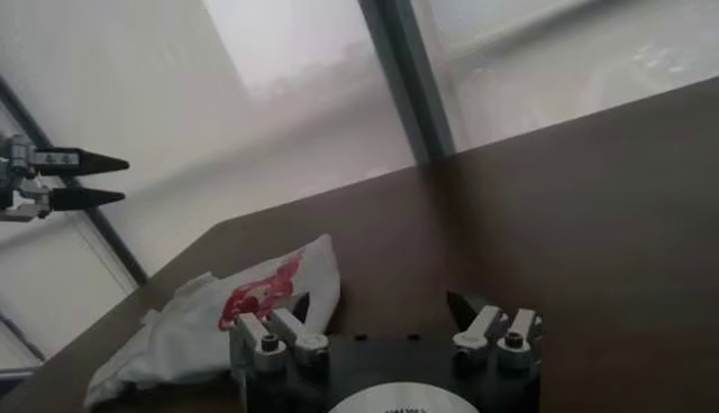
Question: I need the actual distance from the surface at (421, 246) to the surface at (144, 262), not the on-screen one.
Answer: About 128.1 cm, straight-line.

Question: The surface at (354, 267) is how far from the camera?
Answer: The depth is 46.8 cm.

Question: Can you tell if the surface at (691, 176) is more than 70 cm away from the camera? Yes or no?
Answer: No.

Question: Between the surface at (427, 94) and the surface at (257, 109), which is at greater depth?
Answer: The surface at (257, 109) is more distant.

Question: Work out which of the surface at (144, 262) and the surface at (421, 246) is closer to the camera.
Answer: Closer: the surface at (421, 246)

